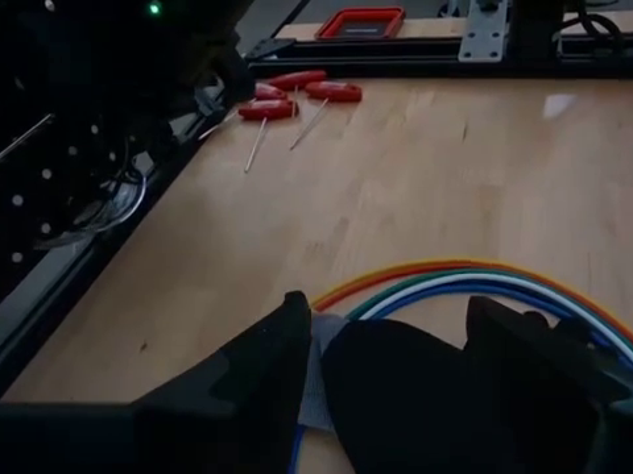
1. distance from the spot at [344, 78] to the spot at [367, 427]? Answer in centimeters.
Close to 46 centimeters.
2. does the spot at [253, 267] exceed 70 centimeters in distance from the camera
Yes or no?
No
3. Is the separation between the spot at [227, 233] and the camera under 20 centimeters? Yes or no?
No
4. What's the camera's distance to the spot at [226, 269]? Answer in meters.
The camera is 0.38 meters from the spot at [226, 269].
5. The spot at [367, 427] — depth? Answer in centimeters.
It's 23 centimeters away.
